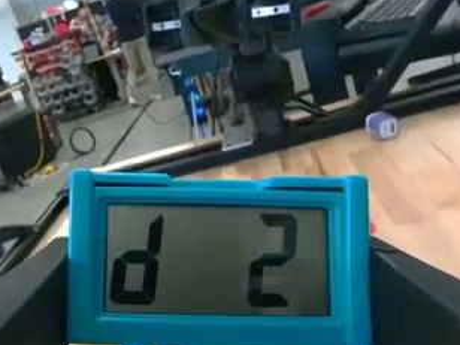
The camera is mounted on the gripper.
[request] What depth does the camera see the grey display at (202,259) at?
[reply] 9.5 cm
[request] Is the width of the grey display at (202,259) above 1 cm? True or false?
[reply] True
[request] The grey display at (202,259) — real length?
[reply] 4.3 cm
